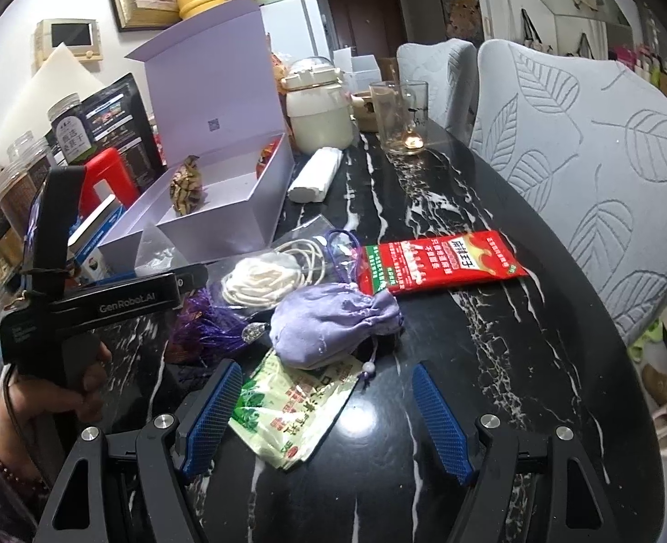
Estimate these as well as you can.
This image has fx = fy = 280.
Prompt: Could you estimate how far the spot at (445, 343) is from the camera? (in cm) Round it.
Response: 16 centimetres

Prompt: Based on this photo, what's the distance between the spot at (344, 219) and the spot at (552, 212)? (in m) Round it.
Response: 0.26 metres

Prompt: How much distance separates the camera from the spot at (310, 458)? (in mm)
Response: 126 millimetres

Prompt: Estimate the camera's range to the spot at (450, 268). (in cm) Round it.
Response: 20 centimetres

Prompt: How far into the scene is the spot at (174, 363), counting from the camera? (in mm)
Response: 186 millimetres

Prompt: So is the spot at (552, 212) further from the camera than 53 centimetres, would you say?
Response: no

